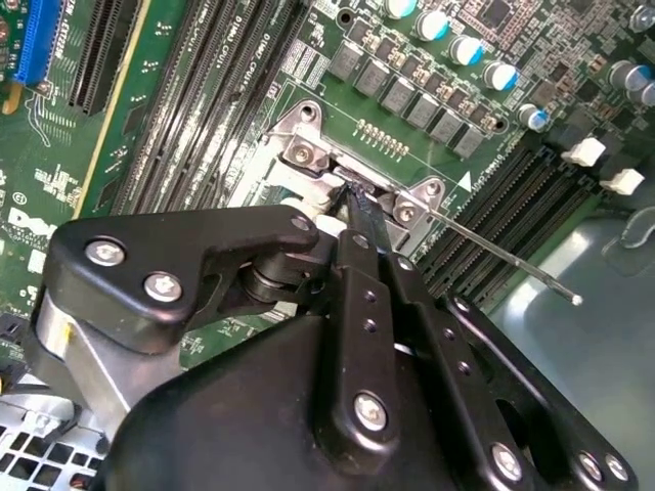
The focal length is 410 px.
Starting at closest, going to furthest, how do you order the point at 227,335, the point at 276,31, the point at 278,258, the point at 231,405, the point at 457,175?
the point at 231,405
the point at 278,258
the point at 276,31
the point at 457,175
the point at 227,335

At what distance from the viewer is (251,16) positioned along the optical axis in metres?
0.13

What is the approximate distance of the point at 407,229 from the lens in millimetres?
161

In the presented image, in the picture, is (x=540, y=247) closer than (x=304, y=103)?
No

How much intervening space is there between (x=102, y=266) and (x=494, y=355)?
0.10 m

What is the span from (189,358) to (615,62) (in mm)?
218

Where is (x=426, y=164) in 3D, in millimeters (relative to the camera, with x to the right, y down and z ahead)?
(38, -30, 154)

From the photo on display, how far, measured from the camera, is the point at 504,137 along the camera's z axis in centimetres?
14.9

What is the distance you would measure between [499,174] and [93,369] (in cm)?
14.6

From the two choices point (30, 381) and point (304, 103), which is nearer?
point (304, 103)

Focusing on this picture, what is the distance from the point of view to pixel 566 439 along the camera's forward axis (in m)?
0.09

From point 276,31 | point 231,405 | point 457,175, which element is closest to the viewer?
point 231,405

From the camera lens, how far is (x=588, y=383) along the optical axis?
0.14 metres

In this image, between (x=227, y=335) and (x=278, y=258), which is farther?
(x=227, y=335)

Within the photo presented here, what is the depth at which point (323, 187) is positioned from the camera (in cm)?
15.2

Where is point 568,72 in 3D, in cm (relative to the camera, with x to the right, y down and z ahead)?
(8.3, -5.9, 13.8)

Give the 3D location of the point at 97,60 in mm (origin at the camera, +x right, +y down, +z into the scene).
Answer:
(-72, -57, 127)

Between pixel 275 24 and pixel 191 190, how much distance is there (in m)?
0.07

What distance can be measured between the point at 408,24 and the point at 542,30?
0.04 m

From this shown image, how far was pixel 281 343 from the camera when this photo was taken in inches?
3.14

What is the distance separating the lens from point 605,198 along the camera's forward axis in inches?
6.33

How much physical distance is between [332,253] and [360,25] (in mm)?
75

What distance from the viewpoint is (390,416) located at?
66 mm
